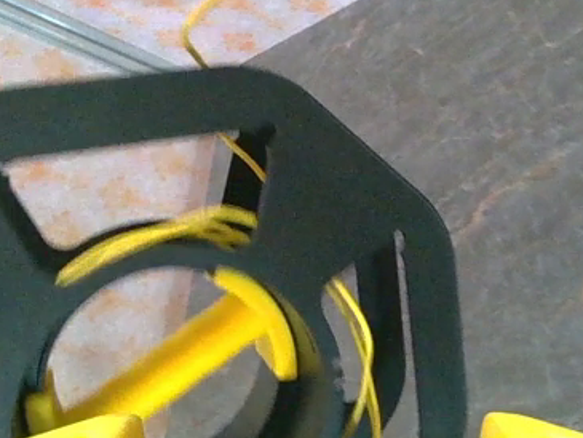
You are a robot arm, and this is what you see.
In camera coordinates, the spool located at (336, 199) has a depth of 24.7 centimetres.
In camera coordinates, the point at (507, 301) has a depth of 45.7 centimetres.
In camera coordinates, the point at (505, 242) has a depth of 47.1 centimetres.
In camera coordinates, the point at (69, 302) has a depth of 22.3 centimetres.
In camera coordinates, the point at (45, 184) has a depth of 81.2 centimetres.
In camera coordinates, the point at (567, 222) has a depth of 43.4 centimetres.
